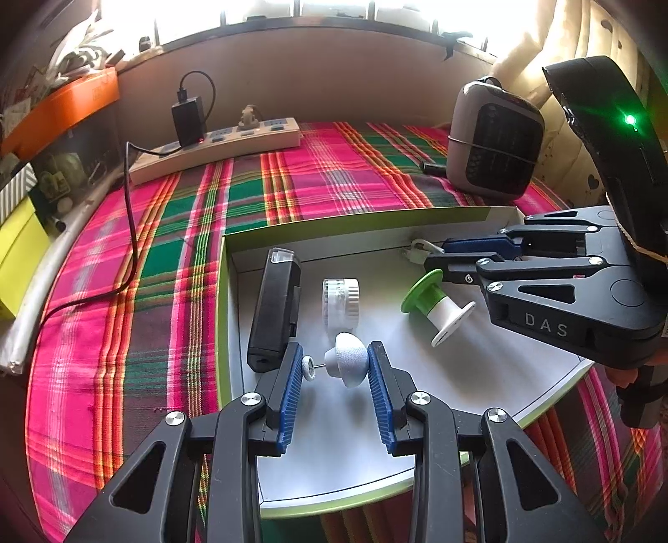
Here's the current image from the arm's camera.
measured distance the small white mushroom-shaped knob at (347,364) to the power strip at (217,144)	32 cm
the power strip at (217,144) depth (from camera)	28 cm
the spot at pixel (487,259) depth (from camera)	12 cm
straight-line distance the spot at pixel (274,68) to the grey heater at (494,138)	39 cm
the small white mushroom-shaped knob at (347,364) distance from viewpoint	11 cm
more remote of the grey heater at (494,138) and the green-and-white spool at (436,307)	the grey heater
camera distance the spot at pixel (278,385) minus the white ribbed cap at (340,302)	-4 cm
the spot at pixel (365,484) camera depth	9 cm
